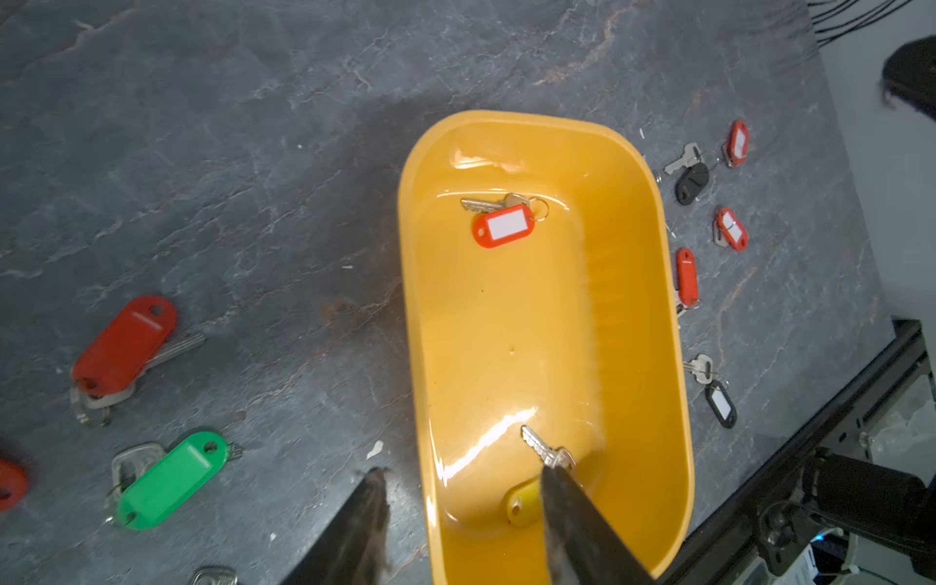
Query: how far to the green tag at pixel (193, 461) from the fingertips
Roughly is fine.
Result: About 16 cm.
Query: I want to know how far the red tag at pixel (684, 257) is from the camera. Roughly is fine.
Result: About 30 cm.
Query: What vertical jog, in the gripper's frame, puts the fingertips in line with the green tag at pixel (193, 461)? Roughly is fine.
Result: Down 6 cm.
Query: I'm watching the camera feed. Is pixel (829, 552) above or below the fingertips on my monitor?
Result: Below.
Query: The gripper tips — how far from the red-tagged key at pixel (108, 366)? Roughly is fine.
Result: About 18 cm.
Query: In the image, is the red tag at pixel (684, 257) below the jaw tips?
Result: No.
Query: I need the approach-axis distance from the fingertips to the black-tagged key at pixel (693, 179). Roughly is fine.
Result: About 26 cm.
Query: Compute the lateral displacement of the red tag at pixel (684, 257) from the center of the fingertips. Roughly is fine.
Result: Right 20 cm.
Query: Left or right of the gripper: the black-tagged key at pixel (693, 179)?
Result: Right.
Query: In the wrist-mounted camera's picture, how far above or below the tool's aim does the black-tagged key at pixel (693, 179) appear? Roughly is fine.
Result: Up 4 cm.
